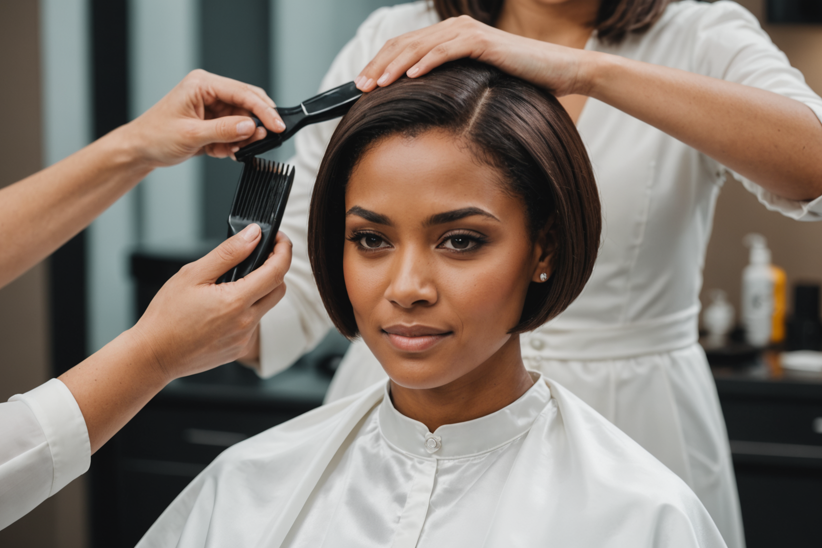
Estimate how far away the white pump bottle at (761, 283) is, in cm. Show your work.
Edges: (761, 234), (758, 346)
Actual size: about 36.3 cm
Size in pixels = sqrt((761 - 758)^2 + (346 - 234)^2) = 112 px
Focal length: about 800 px
Distance = focal length * actual size / size in pixels = 800 * 36.3 / 112 = 259.3 cm
